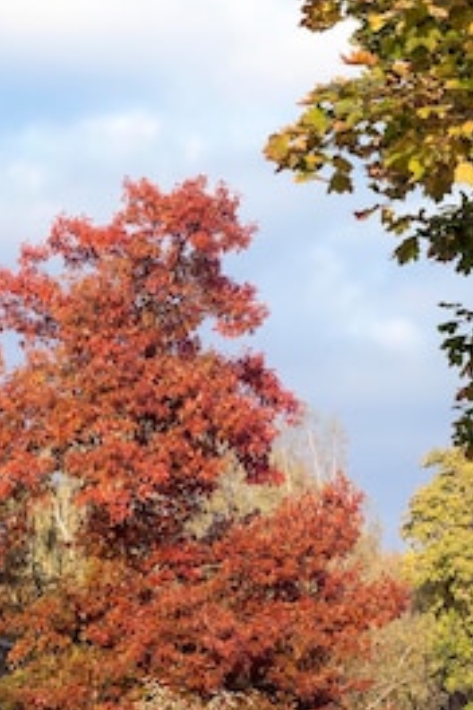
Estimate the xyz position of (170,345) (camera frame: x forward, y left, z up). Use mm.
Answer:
(33207, 1345, 199)

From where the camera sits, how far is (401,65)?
29.3ft

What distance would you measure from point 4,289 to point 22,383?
206cm

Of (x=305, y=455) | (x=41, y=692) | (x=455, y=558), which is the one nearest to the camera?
(x=41, y=692)

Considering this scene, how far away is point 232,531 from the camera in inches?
1275

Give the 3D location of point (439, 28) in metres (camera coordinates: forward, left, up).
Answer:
(9.11, -1.15, 1.85)

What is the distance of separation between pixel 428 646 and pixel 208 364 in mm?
23135

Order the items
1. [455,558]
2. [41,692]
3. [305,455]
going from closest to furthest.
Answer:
[41,692] < [455,558] < [305,455]

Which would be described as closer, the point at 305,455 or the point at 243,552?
the point at 243,552

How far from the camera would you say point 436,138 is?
28.8 ft

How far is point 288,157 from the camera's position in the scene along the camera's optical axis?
10.0m

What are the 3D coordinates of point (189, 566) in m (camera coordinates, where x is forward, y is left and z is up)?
(31.78, 0.91, -4.04)

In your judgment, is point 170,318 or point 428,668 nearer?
point 170,318

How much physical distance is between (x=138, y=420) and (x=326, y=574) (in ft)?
15.6

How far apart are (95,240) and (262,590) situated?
25.4 ft

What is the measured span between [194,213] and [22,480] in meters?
6.43

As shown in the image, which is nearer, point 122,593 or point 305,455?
point 122,593

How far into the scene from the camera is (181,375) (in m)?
31.7

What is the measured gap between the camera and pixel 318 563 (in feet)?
105

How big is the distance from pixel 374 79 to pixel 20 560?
2803cm

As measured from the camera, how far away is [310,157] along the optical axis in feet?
33.2

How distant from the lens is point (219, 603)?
102 ft

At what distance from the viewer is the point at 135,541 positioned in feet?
108
